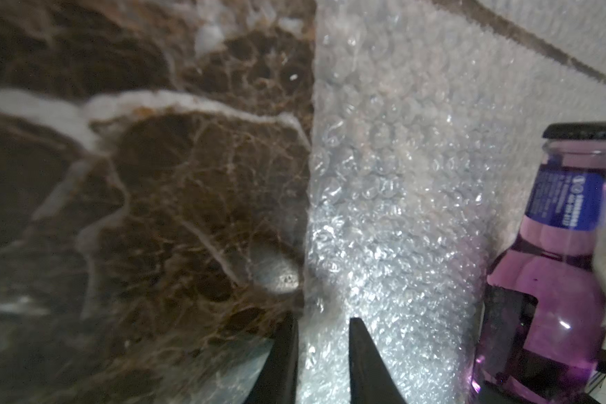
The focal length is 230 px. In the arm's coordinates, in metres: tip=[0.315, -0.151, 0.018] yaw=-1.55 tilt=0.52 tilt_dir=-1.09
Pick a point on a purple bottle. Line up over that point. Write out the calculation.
Purple bottle: at (542, 336)
Spot straight below the gripper: (315, 319)
Offset right in the picture ≈ 0.116 m
Offset up in the picture ≈ -0.025 m
Picture right, in the arm's axes = (cos(yaw), sin(yaw)) = (cos(-1.55), sin(-1.55)) = (0.021, -1.000)
Picture up, in the arm's axes = (-sin(yaw), cos(yaw)) = (1.000, 0.021)
Move = offset right * picture right + offset up * picture up = 0.116 * (0.021, -1.000) + (-0.025) * (1.000, 0.021) = (-0.023, -0.117) m
Goal = tip + move = (0.315, -0.151) + (-0.023, -0.117) = (0.292, -0.268) m
Distance to move = sqrt((-0.023)^2 + (-0.117)^2) = 0.119 m
Already lined up (within 0.02 m)? 0.119 >= 0.02, so no
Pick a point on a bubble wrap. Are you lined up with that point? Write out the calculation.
Bubble wrap: at (439, 102)
Spot straight below the gripper: (315, 319)
Offset right in the picture ≈ 0.062 m
Offset up in the picture ≈ 0.087 m
Picture right, in the arm's axes = (cos(yaw), sin(yaw)) = (cos(-1.55), sin(-1.55)) = (0.021, -1.000)
Picture up, in the arm's axes = (-sin(yaw), cos(yaw)) = (1.000, 0.021)
Move = offset right * picture right + offset up * picture up = 0.062 * (0.021, -1.000) + 0.087 * (1.000, 0.021) = (0.088, -0.060) m
Goal = tip + move = (0.315, -0.151) + (0.088, -0.060) = (0.403, -0.211) m
Distance to move = sqrt(0.088^2 + (-0.060)^2) = 0.107 m
Lined up (within 0.02 m)? 0.107 >= 0.02, so no
